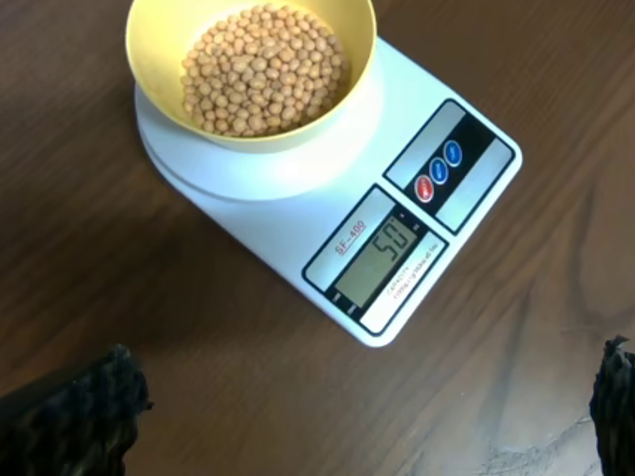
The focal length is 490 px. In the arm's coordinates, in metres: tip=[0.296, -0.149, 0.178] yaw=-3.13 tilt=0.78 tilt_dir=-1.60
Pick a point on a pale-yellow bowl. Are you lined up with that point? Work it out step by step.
Pale-yellow bowl: at (251, 44)
Where the gripper would land if lowered vertically: (355, 375)
Gap right in the image ≈ -0.063 m
Gap up in the image ≈ 0.173 m
Image right, in the arm's axes = (cos(yaw), sin(yaw)) = (cos(-3.13), sin(-3.13)) = (-1.000, -0.012)
Image up, in the arm's axes = (-sin(yaw), cos(yaw)) = (0.012, -1.000)
Move = gap right × image right + gap up × image up = -0.063 × (-1.000, -0.012) + 0.173 × (0.012, -1.000) = (0.065, -0.172) m
New position = tip + move = (0.296, -0.149) + (0.065, -0.172) = (0.361, -0.321) m
Distance to move = √(0.065² + (-0.172)²) = 0.184 m
Lined up (within 0.02 m)? 0.184 ≥ 0.02, so no
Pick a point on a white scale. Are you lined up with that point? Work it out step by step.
White scale: at (340, 193)
Where the gripper would land if lowered vertically: (355, 375)
Gap right in the image ≈ -0.011 m
Gap up in the image ≈ 0.098 m
Image right, in the arm's axes = (cos(yaw), sin(yaw)) = (cos(-3.13), sin(-3.13)) = (-1.000, -0.012)
Image up, in the arm's axes = (-sin(yaw), cos(yaw)) = (0.012, -1.000)
Move = gap right × image right + gap up × image up = -0.011 × (-1.000, -0.012) + 0.098 × (0.012, -1.000) = (0.012, -0.098) m
New position = tip + move = (0.296, -0.149) + (0.012, -0.098) = (0.308, -0.247) m
Distance to move = √(0.012² + (-0.098)²) = 0.099 m
Lined up (within 0.02 m)? 0.099 ≥ 0.02, so no
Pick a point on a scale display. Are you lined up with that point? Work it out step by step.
Scale display: at (388, 252)
Where the gripper would land if lowered vertically: (355, 375)
Gap right in the image ≈ 0.017 m
Gap up in the image ≈ 0.066 m
Image right, in the arm's axes = (cos(yaw), sin(yaw)) = (cos(-3.13), sin(-3.13)) = (-1.000, -0.012)
Image up, in the arm's axes = (-sin(yaw), cos(yaw)) = (0.012, -1.000)
Move = gap right × image right + gap up × image up = 0.017 × (-1.000, -0.012) + 0.066 × (0.012, -1.000) = (-0.016, -0.066) m
New position = tip + move = (0.296, -0.149) + (-0.016, -0.066) = (0.280, -0.215) m
Distance to move = √((-0.016)² + (-0.066)²) = 0.068 m
Lined up (within 0.02 m)? 0.068 ≥ 0.02, so no
